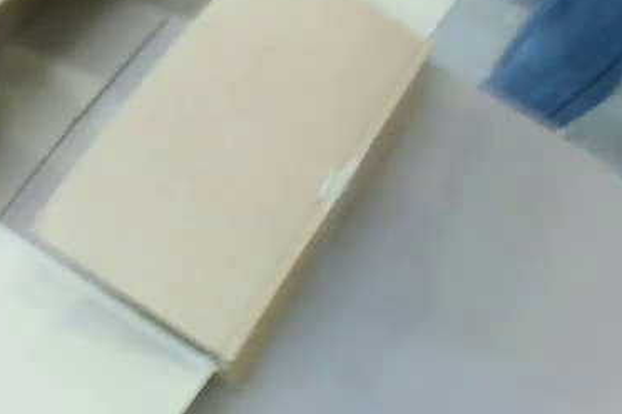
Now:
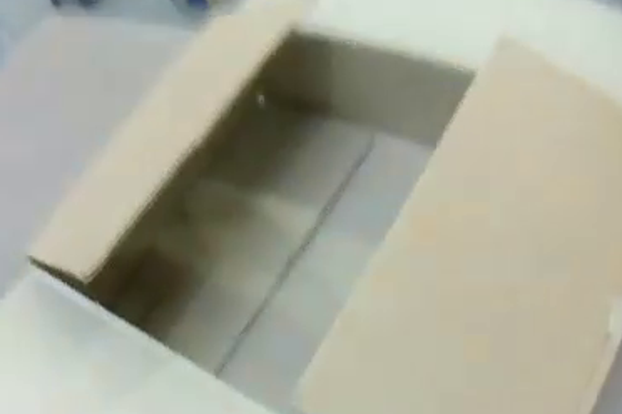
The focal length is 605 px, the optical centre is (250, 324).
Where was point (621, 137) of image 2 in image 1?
[366, 34]
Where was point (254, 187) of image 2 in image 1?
[53, 55]
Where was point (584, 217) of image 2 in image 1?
[312, 98]
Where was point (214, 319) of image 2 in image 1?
[3, 171]
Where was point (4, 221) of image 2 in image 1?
out of view
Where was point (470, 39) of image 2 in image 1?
out of view
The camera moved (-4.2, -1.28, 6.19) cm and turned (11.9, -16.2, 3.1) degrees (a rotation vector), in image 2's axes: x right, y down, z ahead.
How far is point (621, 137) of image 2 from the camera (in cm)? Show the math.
Same point in image 1: (366, 34)
Lens distortion: too large to triangulate
Depth by eye ≈ 27.7 cm
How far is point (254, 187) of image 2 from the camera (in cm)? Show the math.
Same point in image 1: (53, 55)
Lens distortion: too large to triangulate
Depth by eye ≈ 48.5 cm
